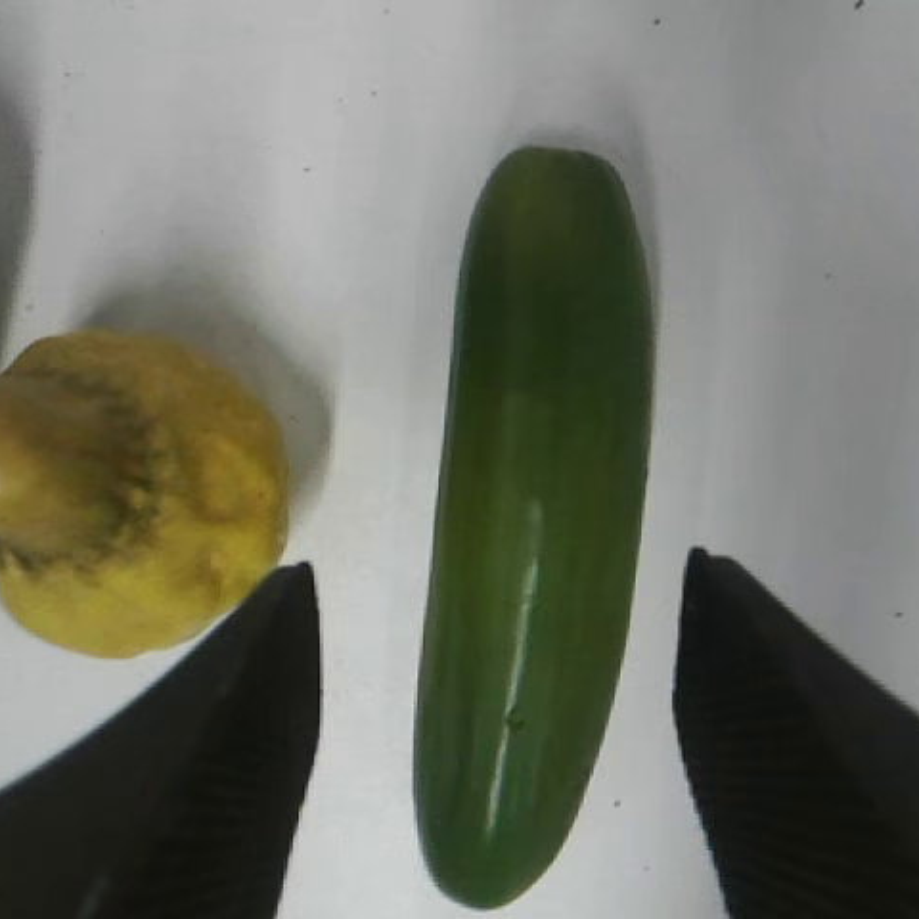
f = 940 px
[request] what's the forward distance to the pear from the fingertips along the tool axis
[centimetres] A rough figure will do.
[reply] 6
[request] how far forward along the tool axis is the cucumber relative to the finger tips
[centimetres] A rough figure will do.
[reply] 7
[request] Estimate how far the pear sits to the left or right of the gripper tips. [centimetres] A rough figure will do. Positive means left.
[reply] 7
